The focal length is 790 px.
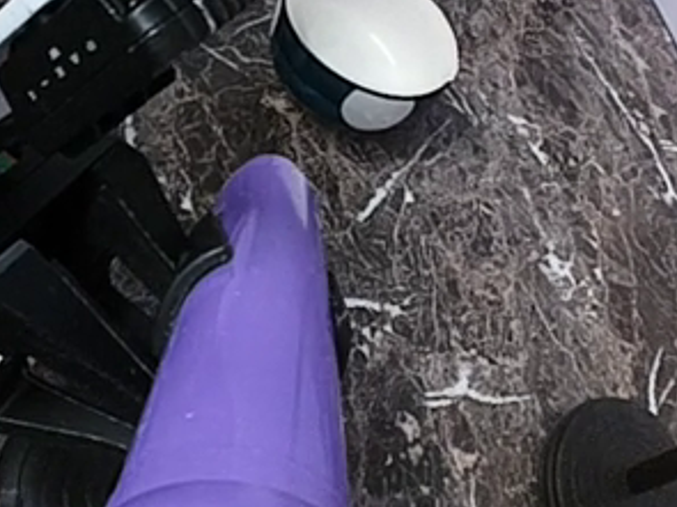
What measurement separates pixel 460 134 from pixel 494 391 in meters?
0.172

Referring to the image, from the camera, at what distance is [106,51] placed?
12.6cm

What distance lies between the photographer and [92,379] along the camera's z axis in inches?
6.85

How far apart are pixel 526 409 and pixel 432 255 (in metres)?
0.104

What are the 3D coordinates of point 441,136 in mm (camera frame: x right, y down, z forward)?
(67, -74, 503)

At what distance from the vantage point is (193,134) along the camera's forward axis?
0.433 metres

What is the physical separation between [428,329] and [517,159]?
152 millimetres

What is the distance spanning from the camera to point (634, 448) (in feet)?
1.408

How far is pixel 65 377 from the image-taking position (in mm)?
174

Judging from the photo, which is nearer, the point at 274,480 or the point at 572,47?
the point at 274,480

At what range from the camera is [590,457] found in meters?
0.417

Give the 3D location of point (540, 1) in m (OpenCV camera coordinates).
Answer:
(0.174, -0.203, 0.621)

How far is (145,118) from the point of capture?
1.397 feet

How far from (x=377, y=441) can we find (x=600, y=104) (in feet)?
1.101

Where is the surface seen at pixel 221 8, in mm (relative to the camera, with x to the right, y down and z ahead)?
(-21, -44, 136)

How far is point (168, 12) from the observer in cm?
12.7

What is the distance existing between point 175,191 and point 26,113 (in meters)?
0.276

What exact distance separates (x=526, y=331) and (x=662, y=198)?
18.7cm

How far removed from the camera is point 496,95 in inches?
21.33
